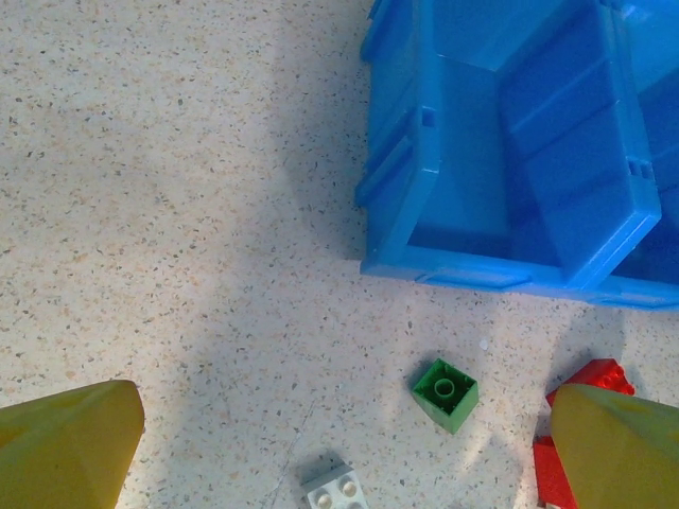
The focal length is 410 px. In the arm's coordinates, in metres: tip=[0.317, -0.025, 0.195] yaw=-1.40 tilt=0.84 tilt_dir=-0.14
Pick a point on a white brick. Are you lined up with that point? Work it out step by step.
White brick: at (335, 487)
Spot straight below the gripper: (253, 393)
Offset right in the picture ≈ 0.050 m
Offset up in the picture ≈ -0.053 m
Picture right, in the arm's axes = (cos(yaw), sin(yaw)) = (cos(-1.40), sin(-1.40)) = (0.170, -0.985)
Picture up, in the arm's axes = (-sin(yaw), cos(yaw)) = (0.985, 0.170)
Move = offset right × picture right + offset up × picture up = 0.050 × (0.170, -0.985) + (-0.053) × (0.985, 0.170) = (-0.044, -0.058) m
Target = tip + move = (0.317, -0.025) + (-0.044, -0.058) = (0.273, -0.083) m
Length of the move = √((-0.044)² + (-0.058)²) = 0.073 m
Lined up (within 0.02 m)? 0.073 ≥ 0.02, so no
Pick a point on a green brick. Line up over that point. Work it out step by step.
Green brick: at (447, 392)
Spot straight below the gripper: (253, 393)
Offset right in the picture ≈ 0.129 m
Offset up in the picture ≈ 0.001 m
Picture right, in the arm's axes = (cos(yaw), sin(yaw)) = (cos(-1.40), sin(-1.40)) = (0.170, -0.985)
Picture up, in the arm's axes = (-sin(yaw), cos(yaw)) = (0.985, 0.170)
Move = offset right × picture right + offset up × picture up = 0.129 × (0.170, -0.985) + 0.001 × (0.985, 0.170) = (0.023, -0.127) m
Target = tip + move = (0.317, -0.025) + (0.023, -0.127) = (0.340, -0.152) m
Length of the move = √(0.023² + (-0.127)²) = 0.129 m
Already lined up (within 0.02 m)? 0.129 ≥ 0.02, so no
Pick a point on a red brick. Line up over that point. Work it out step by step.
Red brick: at (594, 375)
Spot straight below the gripper: (253, 393)
Offset right in the picture ≈ 0.259 m
Offset up in the picture ≈ 0.013 m
Picture right, in the arm's axes = (cos(yaw), sin(yaw)) = (cos(-1.40), sin(-1.40)) = (0.170, -0.985)
Picture up, in the arm's axes = (-sin(yaw), cos(yaw)) = (0.985, 0.170)
Move = offset right × picture right + offset up × picture up = 0.259 × (0.170, -0.985) + 0.013 × (0.985, 0.170) = (0.057, -0.253) m
Target = tip + move = (0.317, -0.025) + (0.057, -0.253) = (0.374, -0.278) m
Length of the move = √(0.057² + (-0.253)²) = 0.259 m
Already lined up (within 0.02 m)? 0.259 ≥ 0.02, so no
